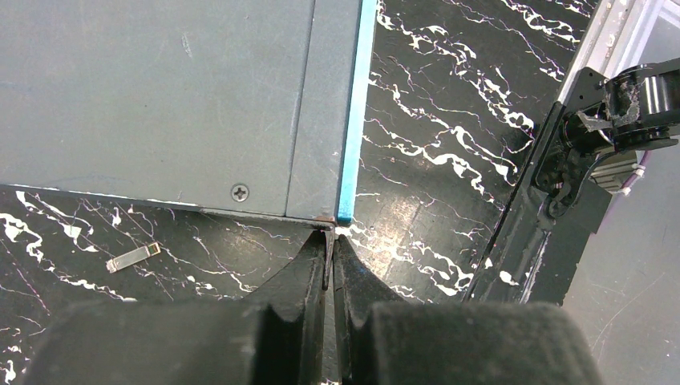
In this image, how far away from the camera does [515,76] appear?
1.599 ft

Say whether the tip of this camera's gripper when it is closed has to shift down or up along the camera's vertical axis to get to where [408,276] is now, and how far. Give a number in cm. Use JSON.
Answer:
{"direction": "down", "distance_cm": 8.2}

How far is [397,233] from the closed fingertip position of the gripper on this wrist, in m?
0.300

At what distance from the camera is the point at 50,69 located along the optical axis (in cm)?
10.8

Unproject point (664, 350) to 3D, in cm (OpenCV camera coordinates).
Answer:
(44.6, 20.8, 46.4)

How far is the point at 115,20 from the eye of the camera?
111mm

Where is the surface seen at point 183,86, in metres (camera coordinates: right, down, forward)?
(-0.047, -0.034, 0.108)

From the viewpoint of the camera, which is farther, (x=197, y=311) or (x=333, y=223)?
(x=333, y=223)

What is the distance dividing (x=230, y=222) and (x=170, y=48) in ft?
1.054

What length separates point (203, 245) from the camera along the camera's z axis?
0.405m

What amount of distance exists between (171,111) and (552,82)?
54.9 cm

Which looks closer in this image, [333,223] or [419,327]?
[419,327]

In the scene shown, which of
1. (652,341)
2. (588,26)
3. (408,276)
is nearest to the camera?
(408,276)

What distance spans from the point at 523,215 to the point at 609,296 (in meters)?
0.161

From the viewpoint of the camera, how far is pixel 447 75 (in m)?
0.474

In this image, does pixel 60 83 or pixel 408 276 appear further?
pixel 408 276

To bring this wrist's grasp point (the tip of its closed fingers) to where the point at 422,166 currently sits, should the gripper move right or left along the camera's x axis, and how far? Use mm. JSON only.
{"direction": "right", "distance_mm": 117}

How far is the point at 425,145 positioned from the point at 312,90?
0.373 metres

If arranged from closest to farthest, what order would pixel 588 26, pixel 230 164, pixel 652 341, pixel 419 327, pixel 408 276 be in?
1. pixel 419 327
2. pixel 230 164
3. pixel 408 276
4. pixel 652 341
5. pixel 588 26

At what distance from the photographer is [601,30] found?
0.515m

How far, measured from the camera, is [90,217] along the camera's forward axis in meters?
0.393

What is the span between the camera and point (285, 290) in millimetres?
83

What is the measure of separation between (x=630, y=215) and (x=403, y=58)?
38.8 cm

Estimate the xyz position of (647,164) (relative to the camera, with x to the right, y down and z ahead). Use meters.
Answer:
(0.455, -0.045, 0.497)

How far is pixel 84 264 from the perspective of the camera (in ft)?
1.267

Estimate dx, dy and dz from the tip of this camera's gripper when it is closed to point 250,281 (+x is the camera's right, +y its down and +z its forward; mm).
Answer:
(-95, 83, 257)

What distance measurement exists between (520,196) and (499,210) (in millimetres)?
36
